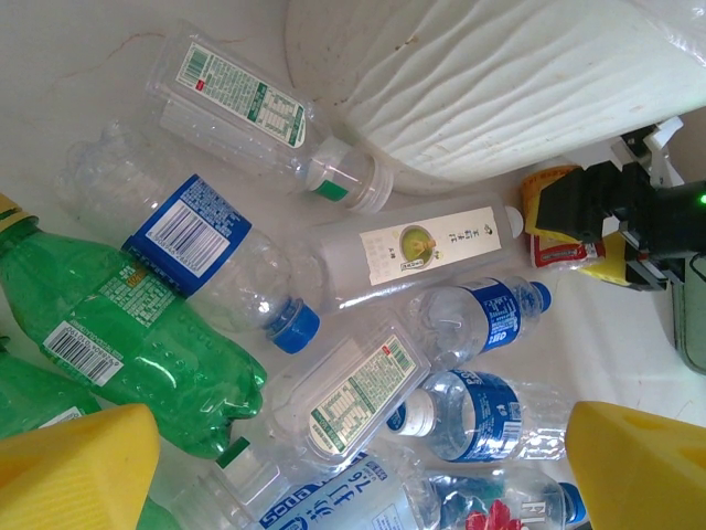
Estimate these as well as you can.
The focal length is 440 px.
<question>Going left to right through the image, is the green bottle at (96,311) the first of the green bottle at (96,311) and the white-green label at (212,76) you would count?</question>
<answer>yes</answer>
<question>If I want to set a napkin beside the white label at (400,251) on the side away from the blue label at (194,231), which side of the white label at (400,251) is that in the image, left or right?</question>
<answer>right</answer>
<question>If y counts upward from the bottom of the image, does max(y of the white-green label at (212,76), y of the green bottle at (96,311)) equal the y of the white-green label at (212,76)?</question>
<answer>yes</answer>
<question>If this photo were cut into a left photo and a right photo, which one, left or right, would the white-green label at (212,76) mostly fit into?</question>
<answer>left</answer>
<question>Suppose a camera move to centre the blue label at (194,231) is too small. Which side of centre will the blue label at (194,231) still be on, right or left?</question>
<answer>left</answer>
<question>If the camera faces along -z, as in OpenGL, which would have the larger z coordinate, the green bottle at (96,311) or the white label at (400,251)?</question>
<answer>the green bottle</answer>
